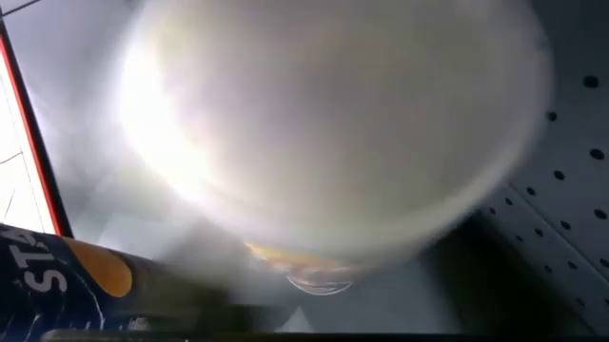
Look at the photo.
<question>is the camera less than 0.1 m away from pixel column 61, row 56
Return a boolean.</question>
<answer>false</answer>
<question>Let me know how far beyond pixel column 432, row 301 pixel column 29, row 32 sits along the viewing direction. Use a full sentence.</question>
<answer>The range offset of pixel column 29, row 32 beyond pixel column 432, row 301 is 0.141 m.</answer>
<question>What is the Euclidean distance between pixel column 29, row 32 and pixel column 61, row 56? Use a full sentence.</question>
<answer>The distance from pixel column 29, row 32 to pixel column 61, row 56 is 0.062 m.</answer>
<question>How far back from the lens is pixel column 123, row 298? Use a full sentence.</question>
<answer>Seen from the camera, pixel column 123, row 298 lies at a depth of 0.141 m.</answer>
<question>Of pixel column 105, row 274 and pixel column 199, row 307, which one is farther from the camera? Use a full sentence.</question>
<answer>Checking pixel column 199, row 307 against pixel column 105, row 274, the farther from the camera turns out to be pixel column 199, row 307.</answer>
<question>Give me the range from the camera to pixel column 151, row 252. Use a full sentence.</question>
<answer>Pixel column 151, row 252 appears at a camera distance of 0.237 m.</answer>
